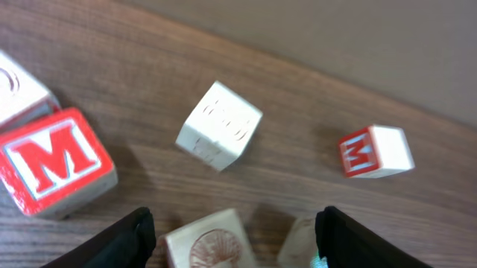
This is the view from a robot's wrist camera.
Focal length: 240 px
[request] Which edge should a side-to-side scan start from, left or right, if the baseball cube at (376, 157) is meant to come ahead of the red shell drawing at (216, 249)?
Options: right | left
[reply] right
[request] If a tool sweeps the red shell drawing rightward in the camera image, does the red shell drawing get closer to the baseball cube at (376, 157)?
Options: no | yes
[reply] yes
